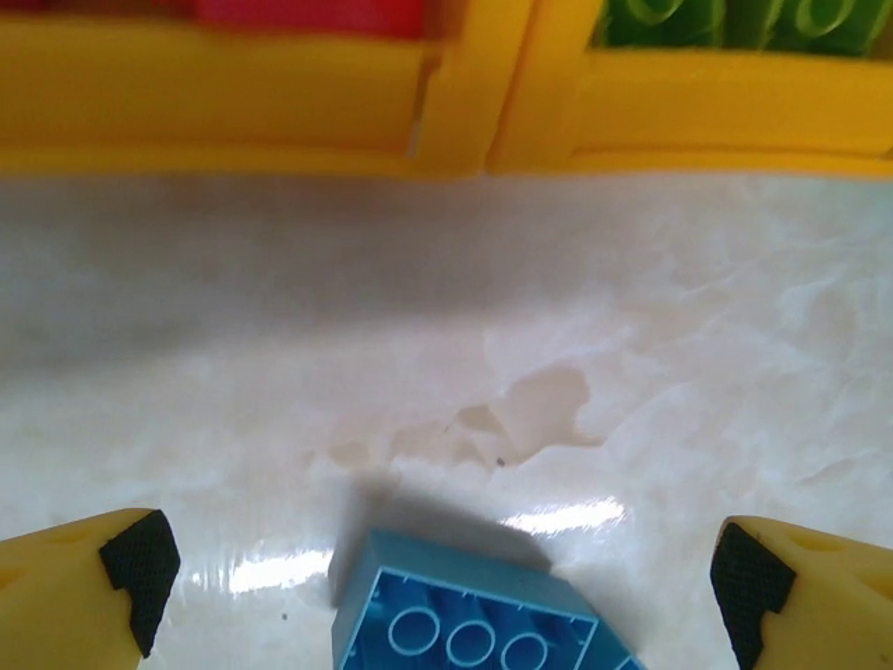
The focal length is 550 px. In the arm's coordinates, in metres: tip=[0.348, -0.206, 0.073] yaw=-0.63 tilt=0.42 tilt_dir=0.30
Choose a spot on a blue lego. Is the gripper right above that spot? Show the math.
Blue lego: at (426, 606)
Spot straight below the gripper: (385, 439)
Offset right in the picture ≈ 0.006 m
Offset up in the picture ≈ -0.037 m
Picture right, in the arm's axes = (cos(yaw), sin(yaw)) = (cos(-0.63), sin(-0.63)) = (0.808, -0.589)
Picture up, in the arm's axes = (-sin(yaw), cos(yaw)) = (0.589, 0.808)
Move = offset right × picture right + offset up × picture up = 0.006 × (0.808, -0.589) + (-0.037) × (0.589, 0.808) = (-0.017, -0.033) m
Target = tip + move = (0.348, -0.206) + (-0.017, -0.033) = (0.331, -0.239) m
Length of the move = √((-0.017)² + (-0.033)²) = 0.037 m
Lined up (within 0.02 m)? 0.037 ≥ 0.02, so no
